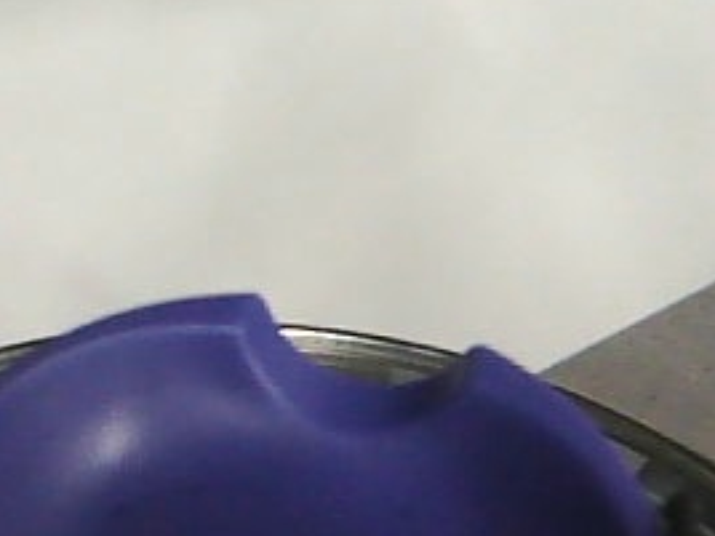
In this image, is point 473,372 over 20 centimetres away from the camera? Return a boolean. False
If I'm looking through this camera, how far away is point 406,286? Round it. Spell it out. Fifty-four centimetres.
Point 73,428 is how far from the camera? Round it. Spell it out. Twelve centimetres.
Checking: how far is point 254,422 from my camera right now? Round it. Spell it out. Thirteen centimetres.
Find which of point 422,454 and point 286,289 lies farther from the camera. Point 286,289.
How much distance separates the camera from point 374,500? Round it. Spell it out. Twelve centimetres.
